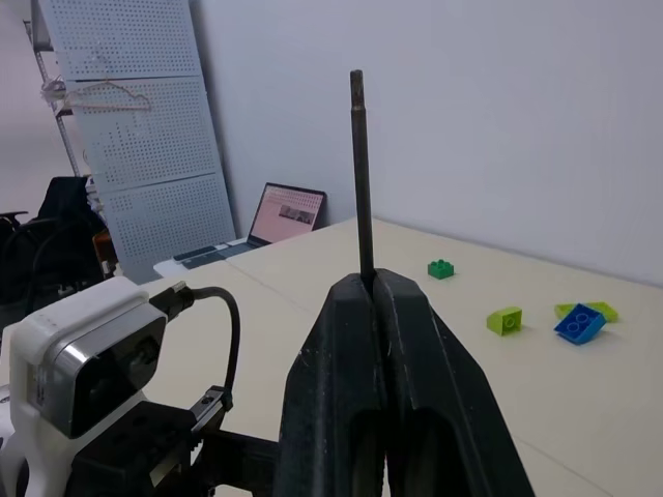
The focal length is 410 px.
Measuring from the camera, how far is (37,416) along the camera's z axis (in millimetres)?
131

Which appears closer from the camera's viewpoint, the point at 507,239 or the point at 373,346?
the point at 373,346

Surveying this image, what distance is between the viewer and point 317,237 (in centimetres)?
89.2

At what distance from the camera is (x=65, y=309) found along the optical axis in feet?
0.425

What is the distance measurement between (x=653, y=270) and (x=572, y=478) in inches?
15.29

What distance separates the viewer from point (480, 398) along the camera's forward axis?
6.2cm

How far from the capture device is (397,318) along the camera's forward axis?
0.073 m

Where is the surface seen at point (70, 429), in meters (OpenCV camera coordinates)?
(-0.081, 0.057, 0.128)

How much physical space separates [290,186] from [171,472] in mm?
1078

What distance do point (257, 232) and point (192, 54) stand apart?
2.080 feet

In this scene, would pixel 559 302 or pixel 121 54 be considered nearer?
pixel 559 302

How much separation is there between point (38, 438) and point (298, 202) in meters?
1.045

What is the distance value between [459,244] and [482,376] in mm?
736

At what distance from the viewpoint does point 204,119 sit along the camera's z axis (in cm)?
138.7

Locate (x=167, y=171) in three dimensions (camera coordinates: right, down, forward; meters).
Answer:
(-0.536, -0.268, 1.359)

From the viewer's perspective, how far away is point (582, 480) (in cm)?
30.9

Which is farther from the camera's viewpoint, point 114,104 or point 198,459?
point 114,104

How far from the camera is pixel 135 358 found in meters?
0.144

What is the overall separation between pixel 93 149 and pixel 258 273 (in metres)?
0.852

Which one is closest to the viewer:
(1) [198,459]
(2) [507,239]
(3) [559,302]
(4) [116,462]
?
(4) [116,462]

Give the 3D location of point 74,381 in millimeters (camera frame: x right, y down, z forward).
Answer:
(-75, 39, 120)

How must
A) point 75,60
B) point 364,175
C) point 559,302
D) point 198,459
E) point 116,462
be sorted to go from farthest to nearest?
1. point 75,60
2. point 559,302
3. point 198,459
4. point 116,462
5. point 364,175

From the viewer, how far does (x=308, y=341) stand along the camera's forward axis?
2.84 inches
